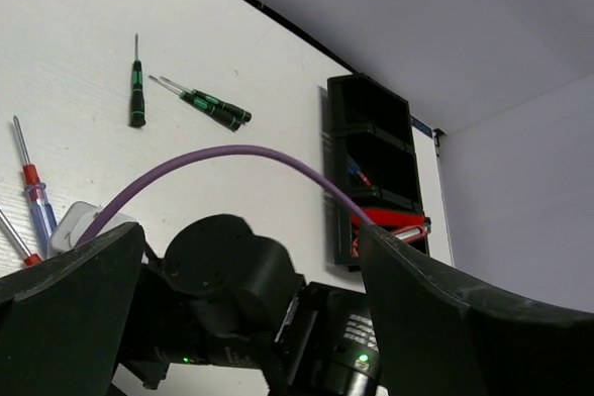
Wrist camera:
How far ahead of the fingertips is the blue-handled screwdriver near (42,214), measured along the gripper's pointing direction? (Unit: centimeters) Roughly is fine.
Around 15 cm.
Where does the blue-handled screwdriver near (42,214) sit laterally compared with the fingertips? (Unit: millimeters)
220 mm to the left.
